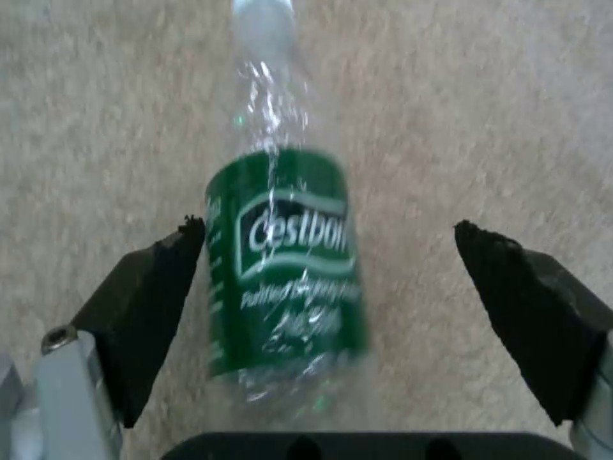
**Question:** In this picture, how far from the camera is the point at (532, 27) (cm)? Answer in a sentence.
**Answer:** The camera depth at the point at (532, 27) is 26.8cm.

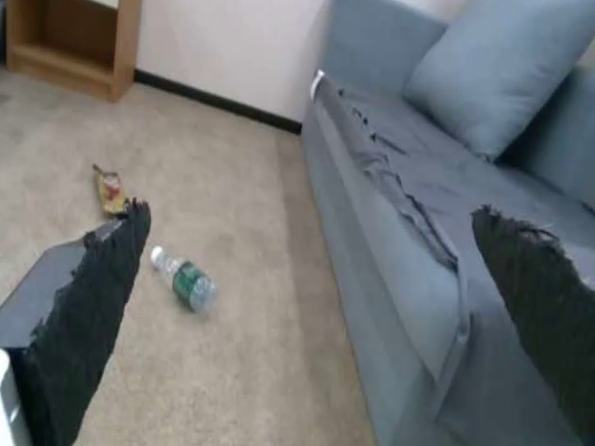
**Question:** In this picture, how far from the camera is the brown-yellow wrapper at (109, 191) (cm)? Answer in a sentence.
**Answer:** The camera depth at the brown-yellow wrapper at (109, 191) is 104.9cm.

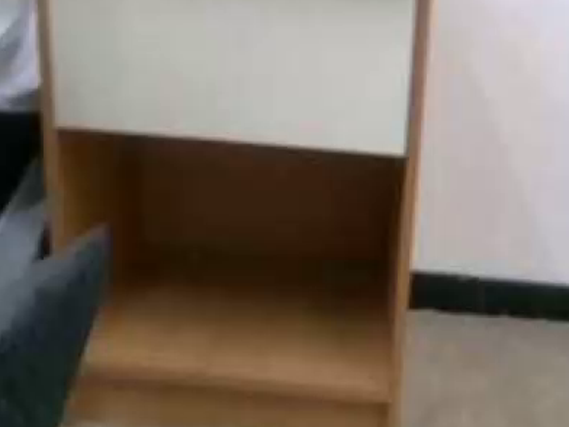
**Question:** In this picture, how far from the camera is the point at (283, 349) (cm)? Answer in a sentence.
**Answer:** The camera depth at the point at (283, 349) is 86.3cm.

